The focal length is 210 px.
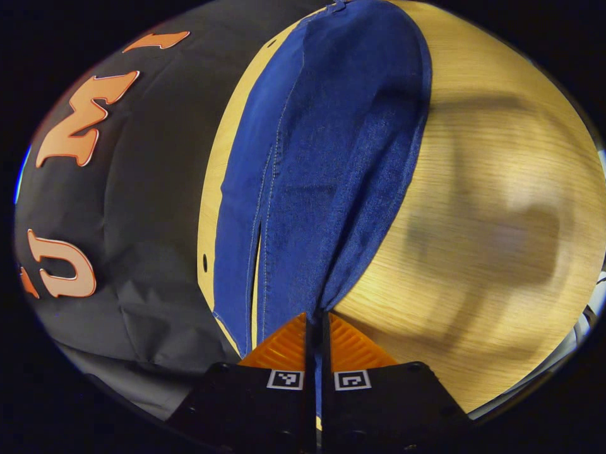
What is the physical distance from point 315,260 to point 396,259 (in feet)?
0.216

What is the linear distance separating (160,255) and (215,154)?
447 millimetres

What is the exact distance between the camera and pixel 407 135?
0.342 ft

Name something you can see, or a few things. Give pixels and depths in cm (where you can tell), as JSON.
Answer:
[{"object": "table", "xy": [499, 157]}, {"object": "jeans", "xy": [328, 164], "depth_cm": 15.9}]

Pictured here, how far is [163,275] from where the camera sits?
0.611m

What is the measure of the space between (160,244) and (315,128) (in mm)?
696

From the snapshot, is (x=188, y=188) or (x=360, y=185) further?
(x=188, y=188)

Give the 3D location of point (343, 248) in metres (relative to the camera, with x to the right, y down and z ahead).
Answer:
(0.028, 0.017, 0.138)

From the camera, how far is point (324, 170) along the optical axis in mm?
163

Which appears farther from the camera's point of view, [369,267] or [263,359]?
[369,267]

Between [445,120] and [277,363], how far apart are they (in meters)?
0.180

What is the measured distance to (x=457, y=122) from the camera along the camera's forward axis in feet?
0.252

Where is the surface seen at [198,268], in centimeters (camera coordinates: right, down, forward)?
(-39.9, 17.8, 68.0)

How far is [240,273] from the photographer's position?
30.5 cm

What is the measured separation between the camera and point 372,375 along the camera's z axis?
0.191 feet

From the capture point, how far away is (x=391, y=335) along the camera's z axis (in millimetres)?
106

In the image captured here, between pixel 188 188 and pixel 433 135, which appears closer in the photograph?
pixel 433 135

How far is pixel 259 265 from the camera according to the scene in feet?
0.805
